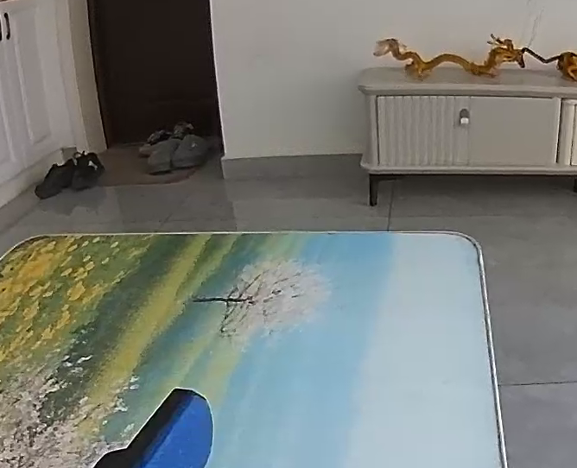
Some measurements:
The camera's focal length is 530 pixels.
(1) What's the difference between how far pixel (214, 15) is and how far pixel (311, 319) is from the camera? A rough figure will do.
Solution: approximately 1490 millimeters
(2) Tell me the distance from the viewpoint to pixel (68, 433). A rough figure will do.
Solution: approximately 345 millimeters
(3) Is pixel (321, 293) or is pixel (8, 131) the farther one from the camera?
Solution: pixel (8, 131)
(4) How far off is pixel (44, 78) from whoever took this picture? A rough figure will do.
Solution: approximately 2575 millimeters
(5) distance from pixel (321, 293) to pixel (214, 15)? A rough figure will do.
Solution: approximately 1733 millimeters
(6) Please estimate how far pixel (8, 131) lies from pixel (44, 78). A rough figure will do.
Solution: approximately 398 millimeters
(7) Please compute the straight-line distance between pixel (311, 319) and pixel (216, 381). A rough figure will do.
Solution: approximately 98 millimeters
